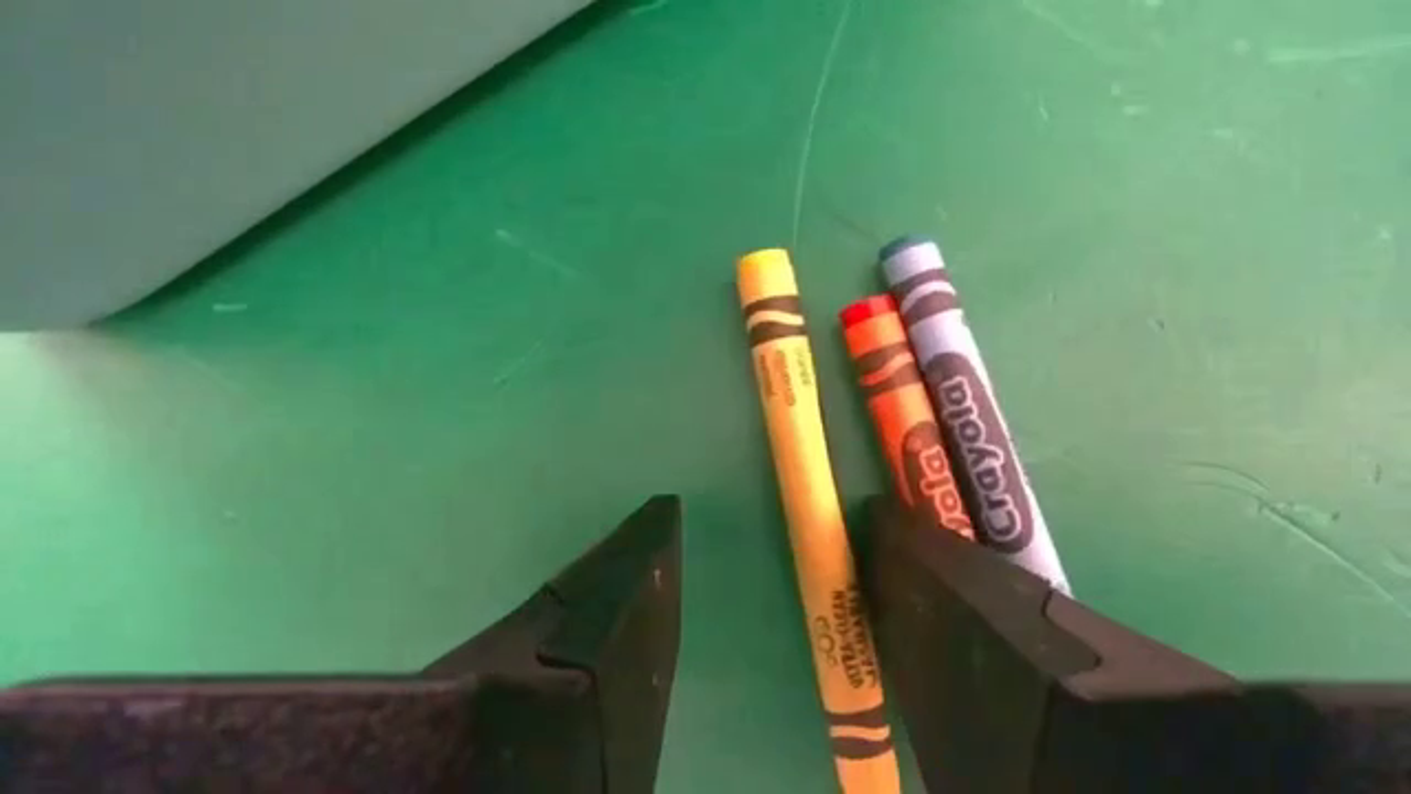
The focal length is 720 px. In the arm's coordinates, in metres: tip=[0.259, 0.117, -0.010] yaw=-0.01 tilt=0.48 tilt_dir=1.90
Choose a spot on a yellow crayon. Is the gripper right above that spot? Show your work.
Yellow crayon: at (799, 508)
Where the gripper would land: (777, 528)
Gap right in the image ≈ 0.004 m
Gap up in the image ≈ 0.003 m
Image right, in the arm's axes = (cos(yaw), sin(yaw)) = (cos(-0.01), sin(-0.01)) = (1.000, -0.010)
Image up, in the arm's axes = (-sin(yaw), cos(yaw)) = (0.010, 1.000)
Move = gap right × image right + gap up × image up = 0.004 × (1.000, -0.010) + 0.003 × (0.010, 1.000) = (0.004, 0.003) m
Target = tip + move = (0.259, 0.117) + (0.004, 0.003) = (0.263, 0.120) m
Length of the move = √(0.004² + 0.003²) = 0.005 m
Lined up (within 0.02 m)? 0.005 < 0.02, so yes
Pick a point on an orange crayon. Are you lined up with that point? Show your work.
Orange crayon: at (887, 409)
Where the gripper would land: (777, 528)
Gap right in the image ≈ 0.016 m
Gap up in the image ≈ 0.017 m
Image right, in the arm's axes = (cos(yaw), sin(yaw)) = (cos(-0.01), sin(-0.01)) = (1.000, -0.010)
Image up, in the arm's axes = (-sin(yaw), cos(yaw)) = (0.010, 1.000)
Move = gap right × image right + gap up × image up = 0.016 × (1.000, -0.010) + 0.017 × (0.010, 1.000) = (0.016, 0.017) m
Target = tip + move = (0.259, 0.117) + (0.016, 0.017) = (0.275, 0.134) m
Length of the move = √(0.016² + 0.017²) = 0.023 m
Lined up (within 0.02 m)? 0.023 ≥ 0.02, so no
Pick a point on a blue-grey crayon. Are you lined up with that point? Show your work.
Blue-grey crayon: at (966, 431)
Where the gripper would land: (777, 528)
Gap right in the image ≈ 0.026 m
Gap up in the image ≈ 0.013 m
Image right, in the arm's axes = (cos(yaw), sin(yaw)) = (cos(-0.01), sin(-0.01)) = (1.000, -0.010)
Image up, in the arm's axes = (-sin(yaw), cos(yaw)) = (0.010, 1.000)
Move = gap right × image right + gap up × image up = 0.026 × (1.000, -0.010) + 0.013 × (0.010, 1.000) = (0.026, 0.013) m
Target = tip + move = (0.259, 0.117) + (0.026, 0.013) = (0.285, 0.130) m
Length of the move = √(0.026² + 0.013²) = 0.029 m
Lined up (within 0.02 m)? 0.029 ≥ 0.02, so no
